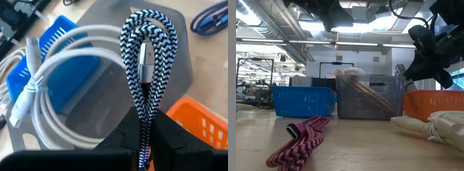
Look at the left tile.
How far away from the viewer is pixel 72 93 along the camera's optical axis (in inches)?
11.24

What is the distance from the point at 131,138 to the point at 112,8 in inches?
7.53

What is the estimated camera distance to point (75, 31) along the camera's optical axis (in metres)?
0.203

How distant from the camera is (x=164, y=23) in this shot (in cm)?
7.5

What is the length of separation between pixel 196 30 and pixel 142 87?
16.6 centimetres

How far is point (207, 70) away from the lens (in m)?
0.188

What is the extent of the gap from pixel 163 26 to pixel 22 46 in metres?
0.521

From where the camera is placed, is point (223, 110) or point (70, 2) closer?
point (223, 110)

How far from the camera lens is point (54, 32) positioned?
0.329m

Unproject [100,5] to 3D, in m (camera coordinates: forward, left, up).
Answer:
(0.215, 0.016, 0.098)

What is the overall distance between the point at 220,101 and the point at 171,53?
12.8cm

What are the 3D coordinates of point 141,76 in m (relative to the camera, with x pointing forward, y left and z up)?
(0.082, -0.013, 0.004)

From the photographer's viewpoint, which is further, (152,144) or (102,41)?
(102,41)

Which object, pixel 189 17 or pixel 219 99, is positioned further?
pixel 189 17

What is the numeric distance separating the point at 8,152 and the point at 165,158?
34.5 cm

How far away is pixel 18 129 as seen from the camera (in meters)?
0.203

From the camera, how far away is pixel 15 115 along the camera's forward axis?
0.635ft

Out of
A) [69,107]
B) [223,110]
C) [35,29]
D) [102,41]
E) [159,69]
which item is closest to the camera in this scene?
[159,69]

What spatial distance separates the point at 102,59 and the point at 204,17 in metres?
0.161

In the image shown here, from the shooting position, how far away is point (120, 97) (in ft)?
0.782

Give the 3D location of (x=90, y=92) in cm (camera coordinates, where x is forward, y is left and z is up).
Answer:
(27.3, 3.5, -1.1)

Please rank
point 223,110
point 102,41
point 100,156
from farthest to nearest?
point 102,41
point 223,110
point 100,156

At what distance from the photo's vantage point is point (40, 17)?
529 mm
